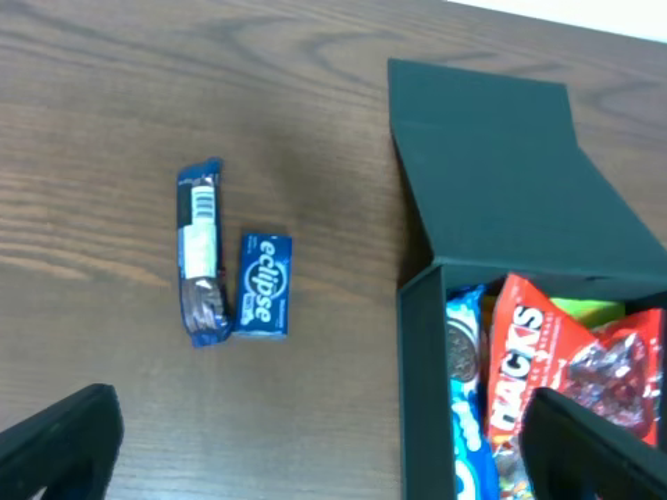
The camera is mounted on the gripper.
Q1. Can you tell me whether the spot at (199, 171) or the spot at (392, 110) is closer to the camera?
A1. the spot at (199, 171)

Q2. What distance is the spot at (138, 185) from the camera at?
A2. approx. 36.2 cm

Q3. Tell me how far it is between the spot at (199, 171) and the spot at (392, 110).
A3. approx. 19.7 cm

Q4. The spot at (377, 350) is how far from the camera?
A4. approx. 35.8 cm

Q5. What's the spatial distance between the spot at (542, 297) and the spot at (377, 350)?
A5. approx. 12.7 cm

